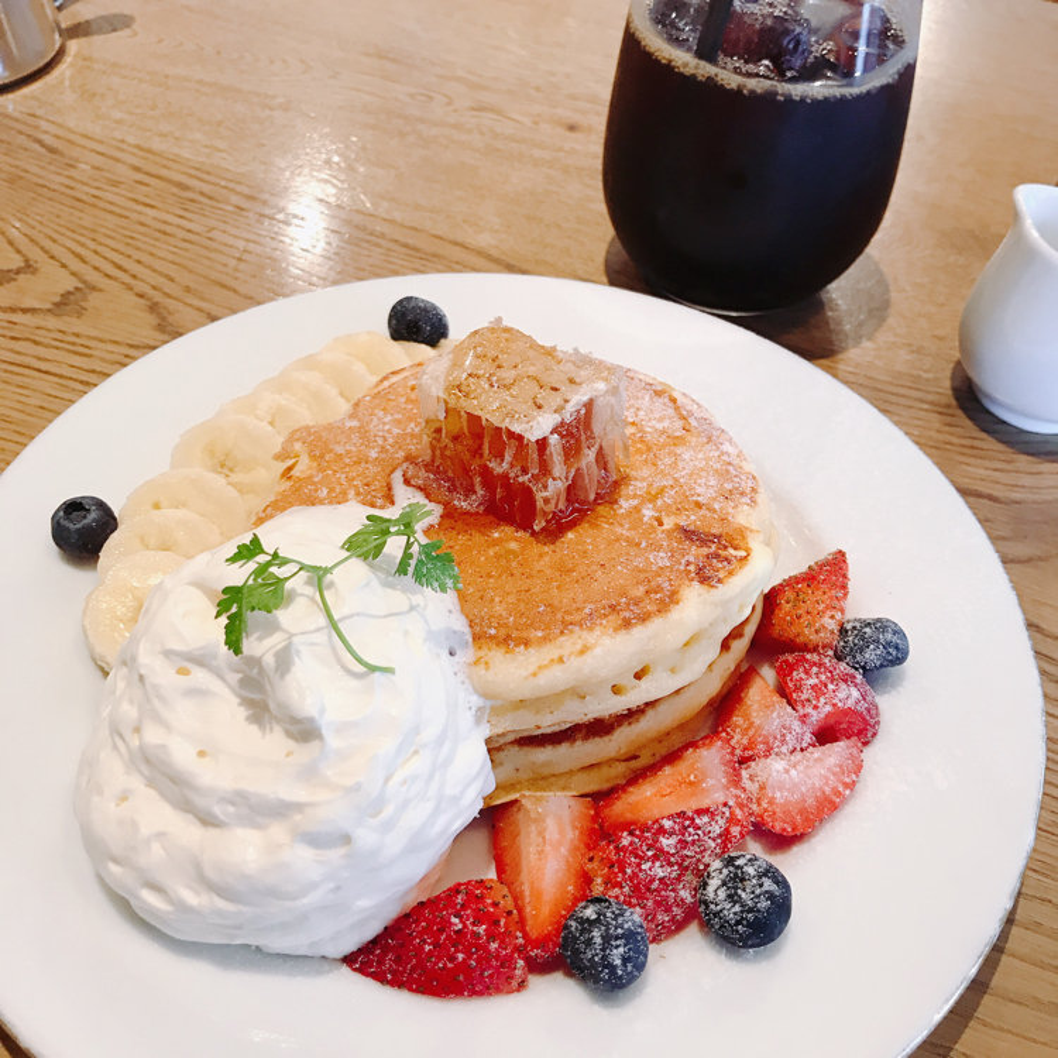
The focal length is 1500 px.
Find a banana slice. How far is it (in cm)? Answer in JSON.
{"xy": [160, 536], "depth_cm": 36.8}
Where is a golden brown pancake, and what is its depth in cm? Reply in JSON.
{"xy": [580, 579], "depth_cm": 33.7}
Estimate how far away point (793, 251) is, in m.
0.429
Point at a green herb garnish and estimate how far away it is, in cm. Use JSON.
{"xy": [357, 546], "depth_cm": 31.1}
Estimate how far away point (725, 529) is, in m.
0.353
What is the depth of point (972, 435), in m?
0.446
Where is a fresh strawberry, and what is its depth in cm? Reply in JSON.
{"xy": [450, 944], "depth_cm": 30.9}
